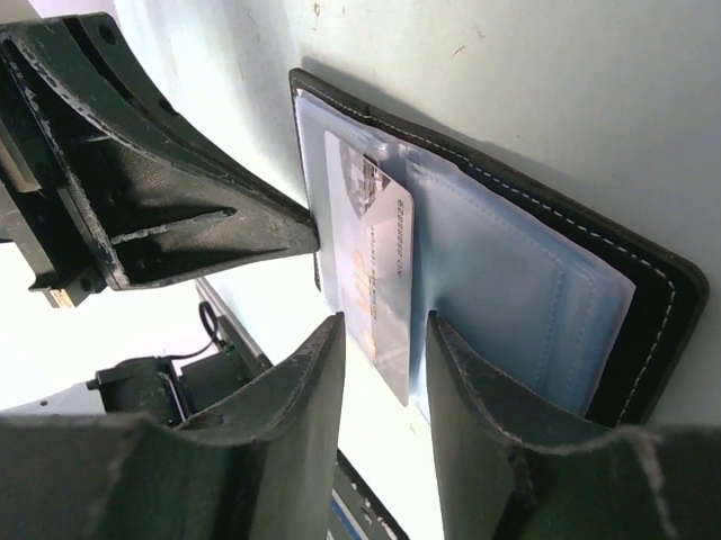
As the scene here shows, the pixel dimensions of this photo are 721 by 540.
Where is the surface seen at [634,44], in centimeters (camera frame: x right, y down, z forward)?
(4.3, -3.6, 7.4)

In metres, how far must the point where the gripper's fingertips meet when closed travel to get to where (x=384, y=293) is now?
0.015

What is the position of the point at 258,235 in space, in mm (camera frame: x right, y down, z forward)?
(-42, -14, 203)

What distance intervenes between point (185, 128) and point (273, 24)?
0.056m

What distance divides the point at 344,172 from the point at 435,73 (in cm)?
5.1

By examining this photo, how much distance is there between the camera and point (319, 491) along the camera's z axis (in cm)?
9.3

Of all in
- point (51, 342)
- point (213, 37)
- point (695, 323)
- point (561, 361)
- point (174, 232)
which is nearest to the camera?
point (695, 323)

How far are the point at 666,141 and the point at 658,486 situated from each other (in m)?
0.063

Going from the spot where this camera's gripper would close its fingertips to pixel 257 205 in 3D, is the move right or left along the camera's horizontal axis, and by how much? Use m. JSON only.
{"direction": "left", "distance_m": 0.048}

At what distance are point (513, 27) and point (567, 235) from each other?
42mm

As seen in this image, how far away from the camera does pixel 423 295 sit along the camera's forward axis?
0.471 ft

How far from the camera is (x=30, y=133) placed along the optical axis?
0.557 ft

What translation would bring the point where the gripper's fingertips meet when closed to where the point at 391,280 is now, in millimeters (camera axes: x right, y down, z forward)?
(2, -14, 4)

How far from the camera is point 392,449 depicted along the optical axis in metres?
0.231

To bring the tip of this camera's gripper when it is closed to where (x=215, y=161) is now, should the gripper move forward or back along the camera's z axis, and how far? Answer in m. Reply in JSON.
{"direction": "forward", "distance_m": 0.045}

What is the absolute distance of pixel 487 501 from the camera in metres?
0.062

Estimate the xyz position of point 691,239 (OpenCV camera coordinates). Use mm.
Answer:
(54, -5, 75)

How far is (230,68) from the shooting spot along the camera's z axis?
10.56 inches

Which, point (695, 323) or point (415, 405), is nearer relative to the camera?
point (695, 323)

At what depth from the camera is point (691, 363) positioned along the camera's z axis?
0.082m

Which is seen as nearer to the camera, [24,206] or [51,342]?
[24,206]

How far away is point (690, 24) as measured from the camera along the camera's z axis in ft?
0.216

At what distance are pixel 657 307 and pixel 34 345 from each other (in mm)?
838

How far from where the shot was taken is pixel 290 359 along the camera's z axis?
0.347ft

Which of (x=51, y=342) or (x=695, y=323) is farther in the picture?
(x=51, y=342)

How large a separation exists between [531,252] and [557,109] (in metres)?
0.029

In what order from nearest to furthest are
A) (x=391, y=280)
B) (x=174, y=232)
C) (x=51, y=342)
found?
(x=391, y=280), (x=174, y=232), (x=51, y=342)
